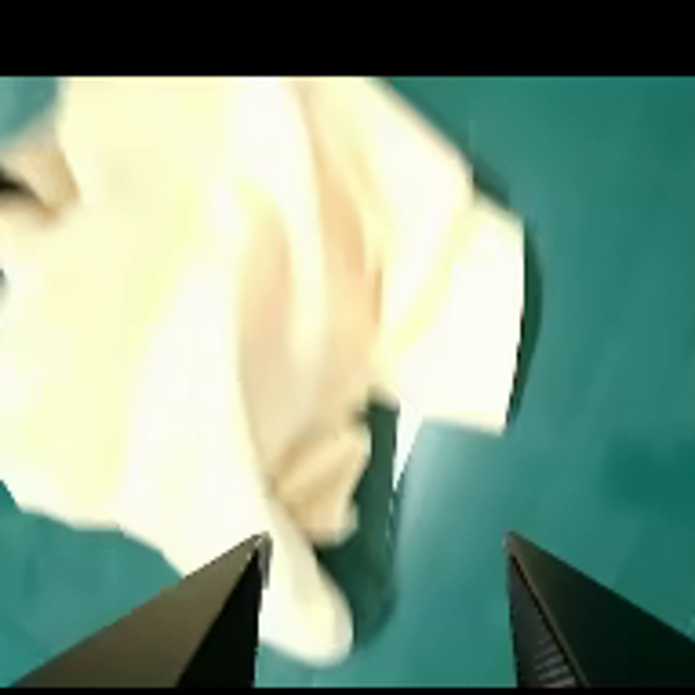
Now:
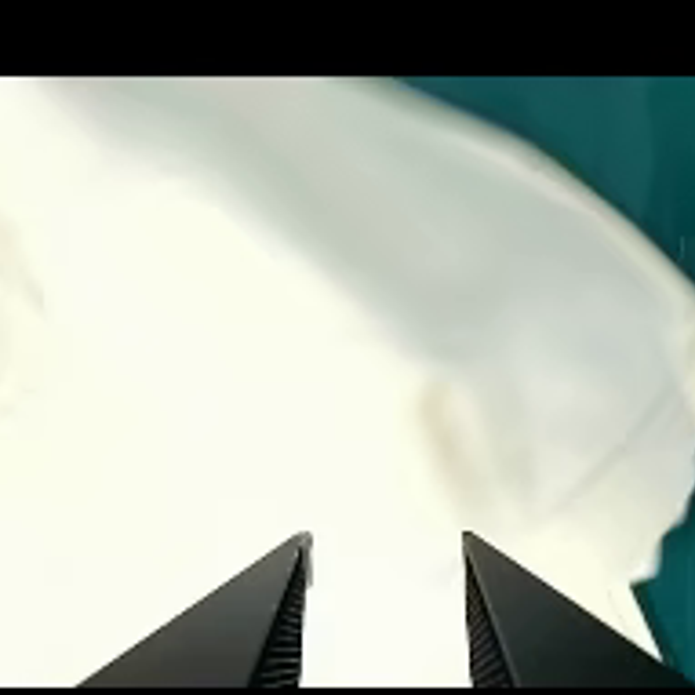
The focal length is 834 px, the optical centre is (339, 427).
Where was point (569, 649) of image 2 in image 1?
on the gripper
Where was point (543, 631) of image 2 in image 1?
on the gripper
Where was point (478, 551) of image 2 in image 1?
on the gripper
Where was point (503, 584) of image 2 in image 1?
on the gripper
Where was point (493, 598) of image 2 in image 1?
on the gripper
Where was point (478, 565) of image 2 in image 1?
on the gripper
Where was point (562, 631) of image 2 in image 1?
on the gripper
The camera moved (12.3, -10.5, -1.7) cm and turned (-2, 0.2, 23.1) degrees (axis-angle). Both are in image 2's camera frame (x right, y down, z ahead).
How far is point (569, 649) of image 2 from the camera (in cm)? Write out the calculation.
In image 1: it moves with the camera, so can't triangulate
Estimated depth ≈ 11.2 cm
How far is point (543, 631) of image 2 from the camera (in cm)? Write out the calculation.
In image 1: it moves with the camera, so can't triangulate
Estimated depth ≈ 11.9 cm
